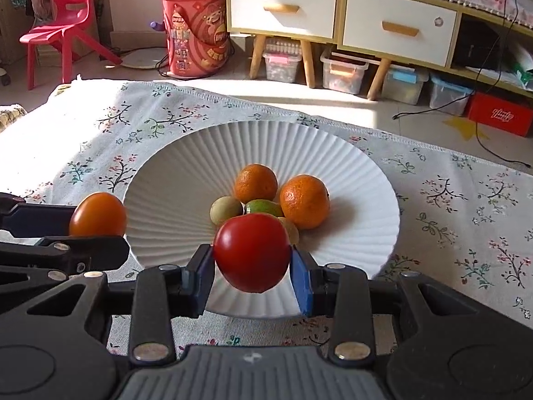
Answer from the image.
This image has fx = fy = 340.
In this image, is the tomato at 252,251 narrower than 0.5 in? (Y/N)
N
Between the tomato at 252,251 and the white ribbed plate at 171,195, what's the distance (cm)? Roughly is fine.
Best guess: 17 cm.
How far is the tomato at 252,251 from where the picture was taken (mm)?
I'd say 131 mm.
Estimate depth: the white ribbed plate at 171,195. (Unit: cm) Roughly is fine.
Approximately 28 cm.
